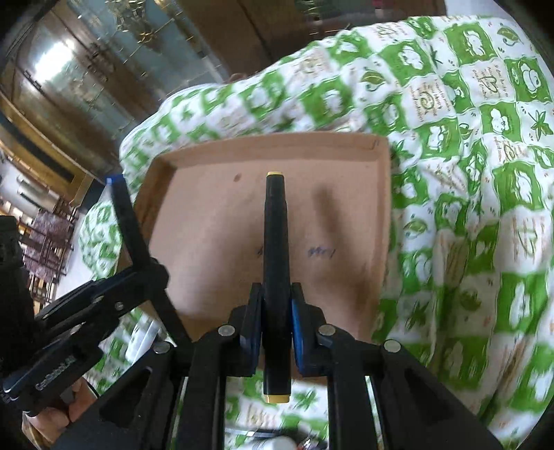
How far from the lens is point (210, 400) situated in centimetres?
4.5

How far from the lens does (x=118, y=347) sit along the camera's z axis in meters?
0.221

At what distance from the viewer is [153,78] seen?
31.46 inches

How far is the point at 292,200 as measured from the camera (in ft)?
0.685

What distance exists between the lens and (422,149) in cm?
14.5

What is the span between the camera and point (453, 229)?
122 millimetres

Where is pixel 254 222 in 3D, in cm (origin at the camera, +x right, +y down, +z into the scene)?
(-2.2, -1.1, 21.6)

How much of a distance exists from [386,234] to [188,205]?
0.765 feet

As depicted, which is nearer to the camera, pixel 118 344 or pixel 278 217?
pixel 278 217

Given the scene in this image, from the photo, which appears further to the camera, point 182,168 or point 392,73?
point 182,168

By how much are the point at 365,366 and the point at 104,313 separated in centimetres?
12.8

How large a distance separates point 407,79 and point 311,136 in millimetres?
108

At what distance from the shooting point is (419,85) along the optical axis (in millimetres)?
114

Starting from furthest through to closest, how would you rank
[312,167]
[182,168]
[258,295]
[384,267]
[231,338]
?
[182,168], [312,167], [384,267], [258,295], [231,338]

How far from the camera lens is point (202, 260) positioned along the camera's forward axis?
0.226m

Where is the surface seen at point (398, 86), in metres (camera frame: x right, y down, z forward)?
(0.103, -0.123, 0.125)

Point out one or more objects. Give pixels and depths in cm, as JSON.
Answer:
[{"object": "tray", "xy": [214, 242], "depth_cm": 22.6}, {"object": "blue-capped marker", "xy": [128, 222], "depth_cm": 11.0}]

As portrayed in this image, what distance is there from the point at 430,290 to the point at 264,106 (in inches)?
8.24
